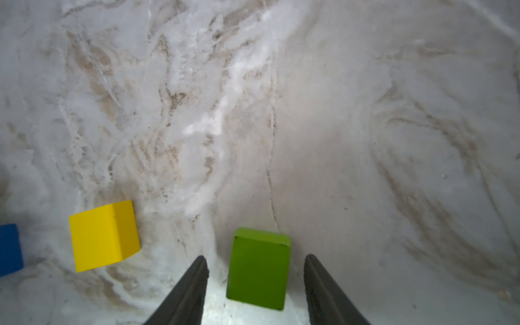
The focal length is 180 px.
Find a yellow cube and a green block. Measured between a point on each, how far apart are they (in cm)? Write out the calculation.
Yellow cube: pixel (103, 228), depth ≈ 10.1 cm
Green block: pixel (259, 264), depth ≈ 9.0 cm
Difference in the image plane ≈ 8.7 cm
Depth difference = 10.1 - 9.0 = 1.1 cm
Total distance = √(difference in the image plane² + depth difference²) = √(8.7² + 1.1²) = 8.8 cm
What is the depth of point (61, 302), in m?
0.119
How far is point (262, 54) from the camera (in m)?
0.112
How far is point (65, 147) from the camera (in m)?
0.125
